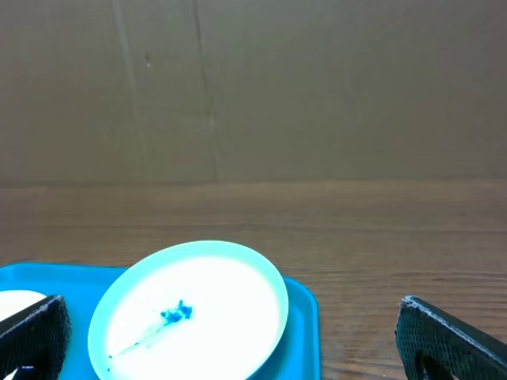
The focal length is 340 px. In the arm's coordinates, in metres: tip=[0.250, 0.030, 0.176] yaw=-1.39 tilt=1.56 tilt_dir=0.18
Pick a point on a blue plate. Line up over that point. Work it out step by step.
Blue plate: pixel (76, 281)
Where the gripper would land: below the image
Gap right in the image: about -0.212 m
Gap up in the image: about 0.257 m
Image right, in the arm's axes = (cos(yaw), sin(yaw)) = (cos(-1.39), sin(-1.39)) = (0.180, -0.984)
Image up, in the arm's axes = (-sin(yaw), cos(yaw)) = (0.984, 0.180)
Move = gap right * image right + gap up * image up = -0.212 * (0.180, -0.984) + 0.257 * (0.984, 0.180) = (0.215, 0.255) m
Target = tip + move = (0.250, 0.030) + (0.215, 0.255) = (0.465, 0.285) m
Length of the move = sqrt(0.215^2 + 0.255^2) = 0.334 m
Lined up before moving (within 0.02 m)? 0.334 >= 0.02, so no
